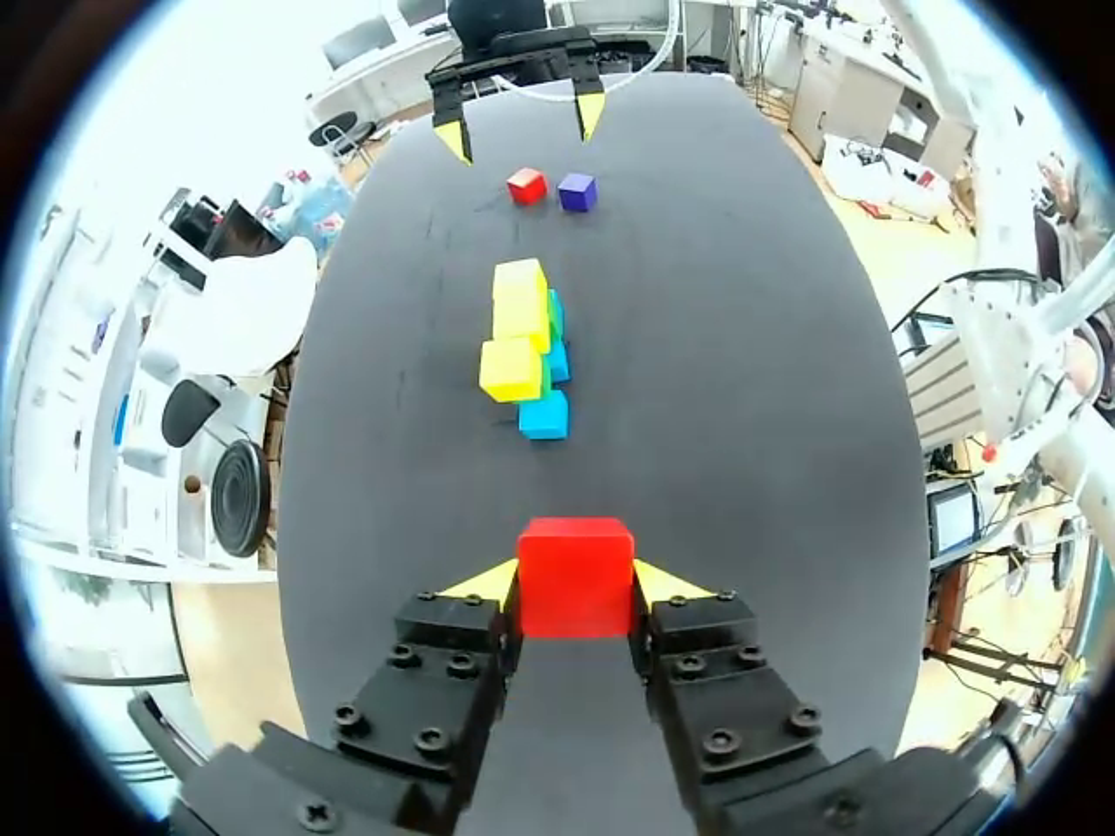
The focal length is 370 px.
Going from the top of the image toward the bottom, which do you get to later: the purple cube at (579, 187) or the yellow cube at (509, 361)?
The yellow cube

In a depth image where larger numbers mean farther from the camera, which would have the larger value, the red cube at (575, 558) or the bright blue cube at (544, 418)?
The bright blue cube

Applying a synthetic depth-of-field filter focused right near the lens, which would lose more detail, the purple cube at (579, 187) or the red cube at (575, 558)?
The purple cube

